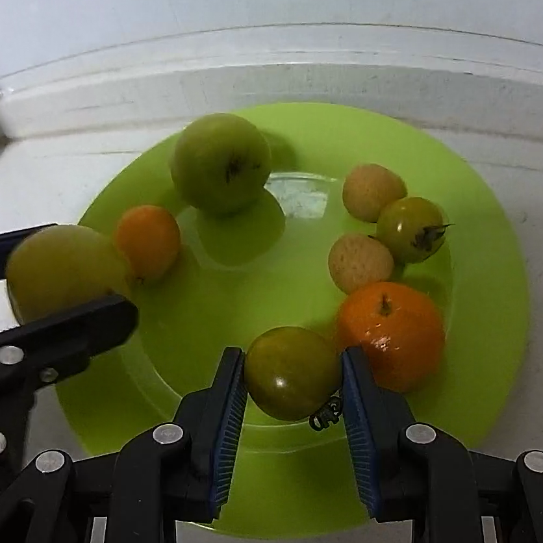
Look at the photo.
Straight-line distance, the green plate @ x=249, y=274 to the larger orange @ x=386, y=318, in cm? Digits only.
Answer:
7.9
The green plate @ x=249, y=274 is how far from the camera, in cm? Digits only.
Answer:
18.7
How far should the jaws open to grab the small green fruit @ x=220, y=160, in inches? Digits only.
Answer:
1.9
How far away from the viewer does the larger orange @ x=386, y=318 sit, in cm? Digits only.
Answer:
12.8
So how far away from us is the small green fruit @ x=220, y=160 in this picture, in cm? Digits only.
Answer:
17.6
